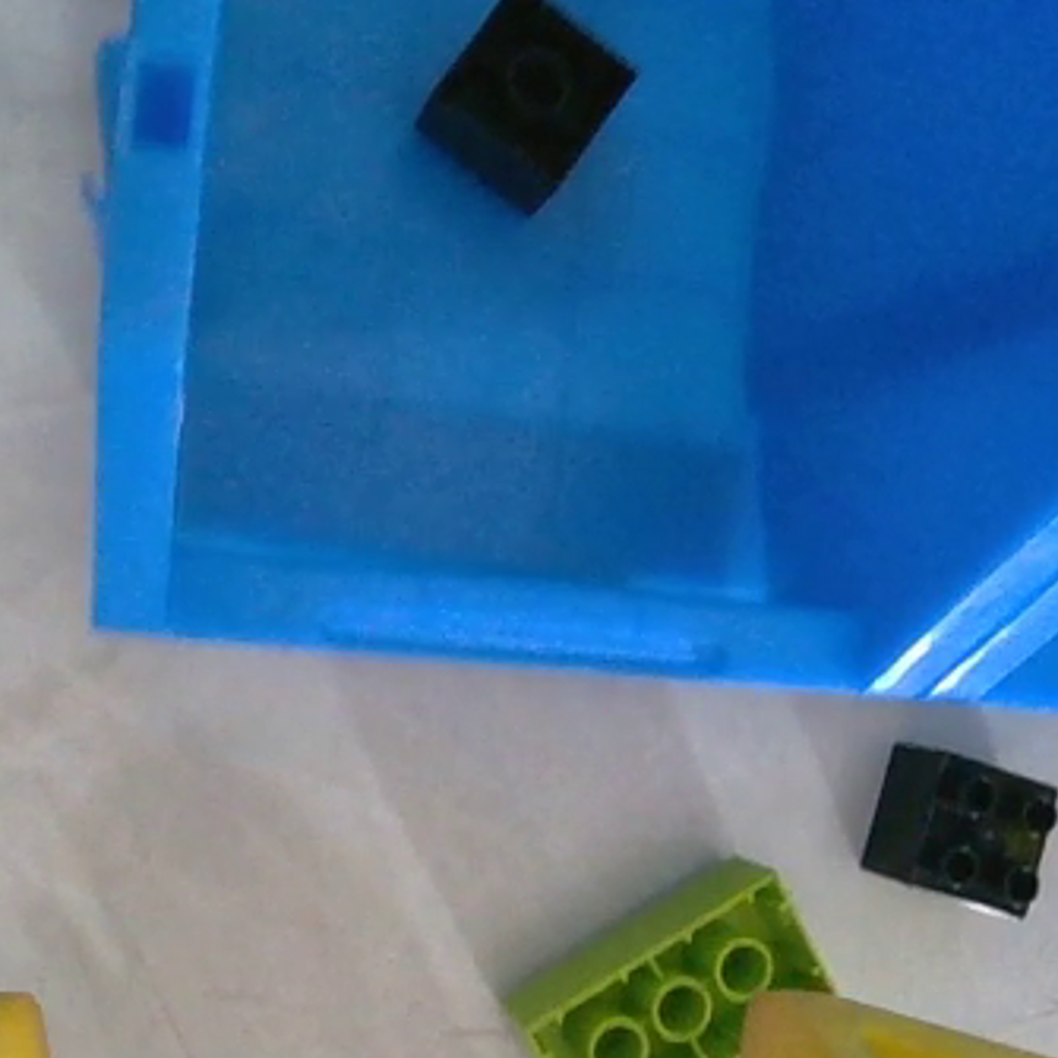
In a swap of the loose black cube seen at (961, 829) and the single black cube seen at (525, 90), is the loose black cube seen at (961, 829)'s trip across the image toward the left or right?
Answer:
Left
Reading across the image the way English is read, which one comes earlier, the loose black cube seen at (961, 829) or the loose green brick seen at (671, 1002)?
Answer:
The loose green brick
After turning the picture upside down, would the loose green brick seen at (671, 1002) end up nearer the top edge than the loose black cube seen at (961, 829)?
Answer:
Yes
